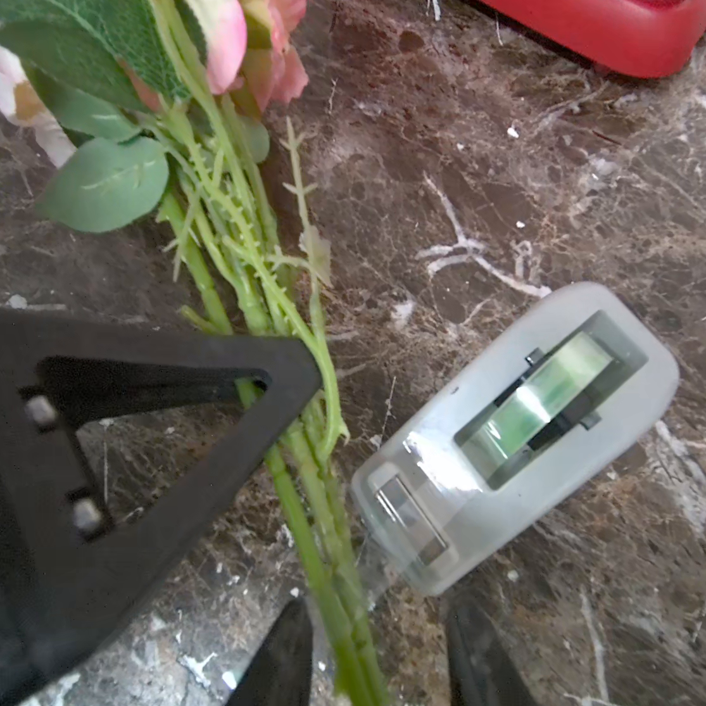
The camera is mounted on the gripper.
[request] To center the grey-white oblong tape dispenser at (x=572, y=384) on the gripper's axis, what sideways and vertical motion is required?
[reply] 5.7 centimeters to the right; 2.9 centimeters up
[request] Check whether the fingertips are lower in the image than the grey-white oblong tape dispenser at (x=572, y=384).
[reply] yes
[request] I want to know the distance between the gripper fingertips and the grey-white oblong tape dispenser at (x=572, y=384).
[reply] 8.2 centimeters
